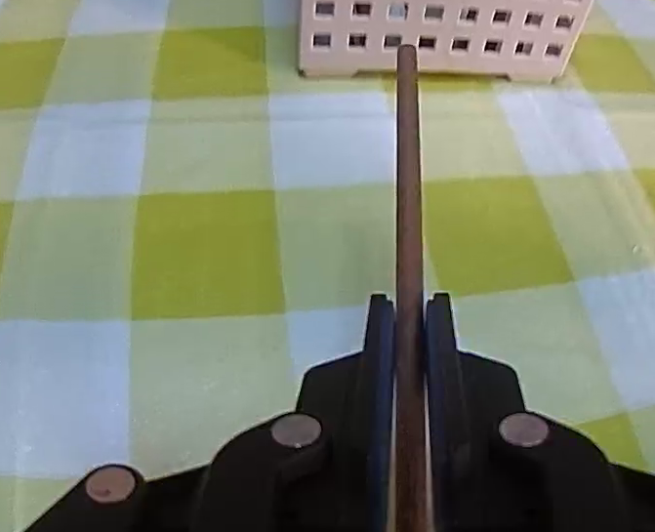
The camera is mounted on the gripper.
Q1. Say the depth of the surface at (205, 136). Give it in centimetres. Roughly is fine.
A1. It's about 26 centimetres away.

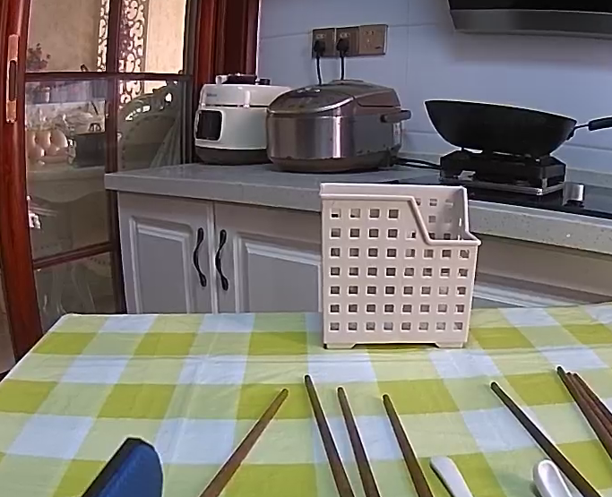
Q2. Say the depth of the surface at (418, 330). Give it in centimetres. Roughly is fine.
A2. It's about 51 centimetres away.

